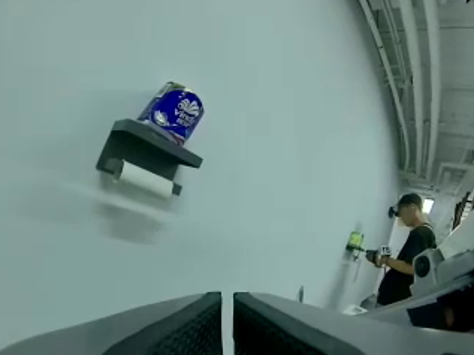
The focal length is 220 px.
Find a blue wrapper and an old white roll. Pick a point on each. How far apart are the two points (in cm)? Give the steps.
Blue wrapper: pixel (175, 114), depth ~ 38.7 cm
Old white roll: pixel (145, 183), depth ~ 37.2 cm
Difference in the image plane ~ 13.2 cm
Depth difference = 38.7 - 37.2 = 1.5 cm
Total distance = sqrt(difference in the image plane**2 + depth difference**2) = sqrt(13.2**2 + 1.5**2) = 13.3 cm
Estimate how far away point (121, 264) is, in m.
0.454
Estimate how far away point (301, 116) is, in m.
0.838
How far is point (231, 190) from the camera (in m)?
0.641
